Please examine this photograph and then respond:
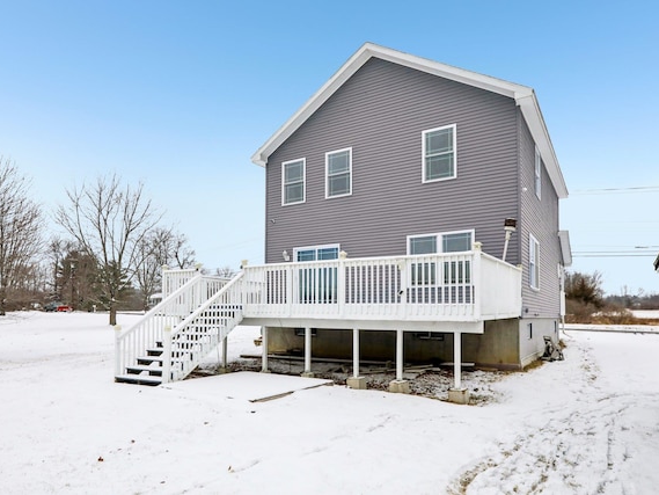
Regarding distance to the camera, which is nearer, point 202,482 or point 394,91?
point 202,482

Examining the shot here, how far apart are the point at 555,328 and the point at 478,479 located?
1442cm

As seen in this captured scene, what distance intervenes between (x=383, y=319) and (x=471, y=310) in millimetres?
1712

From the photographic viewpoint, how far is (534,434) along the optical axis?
6.39 m

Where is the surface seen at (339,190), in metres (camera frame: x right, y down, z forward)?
(0.30, -1.61, 13.42)

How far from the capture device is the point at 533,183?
41.3ft

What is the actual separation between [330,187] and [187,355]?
6447mm

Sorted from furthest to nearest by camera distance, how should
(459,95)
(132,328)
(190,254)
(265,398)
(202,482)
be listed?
(190,254), (459,95), (132,328), (265,398), (202,482)

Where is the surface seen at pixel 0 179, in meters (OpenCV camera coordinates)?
(-10.08, -2.09, 14.41)

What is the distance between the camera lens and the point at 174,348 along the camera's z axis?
30.7ft

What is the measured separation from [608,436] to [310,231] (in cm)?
914

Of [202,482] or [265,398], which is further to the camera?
[265,398]

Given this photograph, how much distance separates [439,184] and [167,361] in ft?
24.7

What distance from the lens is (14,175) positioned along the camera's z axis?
15095 mm

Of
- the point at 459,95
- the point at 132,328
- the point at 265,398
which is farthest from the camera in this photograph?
the point at 459,95

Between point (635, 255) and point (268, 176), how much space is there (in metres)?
38.6

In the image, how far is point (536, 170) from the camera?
1301 centimetres

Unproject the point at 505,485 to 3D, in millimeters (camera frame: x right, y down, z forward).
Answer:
(1717, 2315, 4604)

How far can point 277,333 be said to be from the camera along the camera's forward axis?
14400 mm

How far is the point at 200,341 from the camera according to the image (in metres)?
9.57

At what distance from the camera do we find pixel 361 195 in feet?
42.6

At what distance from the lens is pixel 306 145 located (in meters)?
14.3
